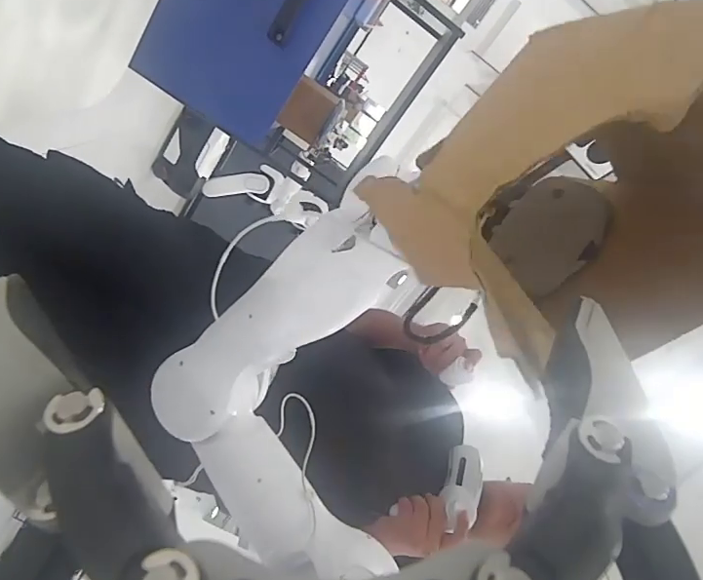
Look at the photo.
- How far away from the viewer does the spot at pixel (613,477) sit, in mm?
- 76 mm.
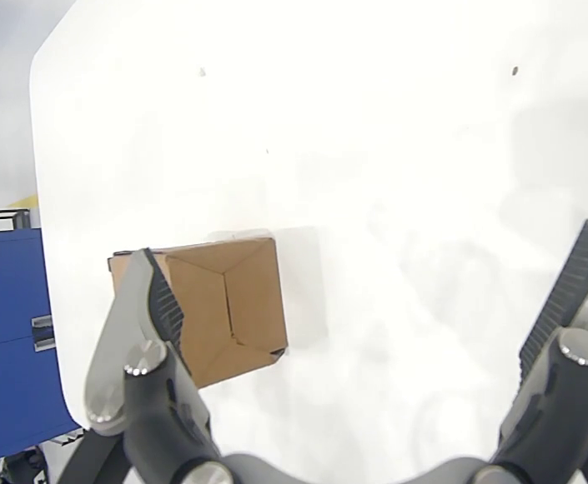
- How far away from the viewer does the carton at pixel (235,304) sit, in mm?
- 270 mm.
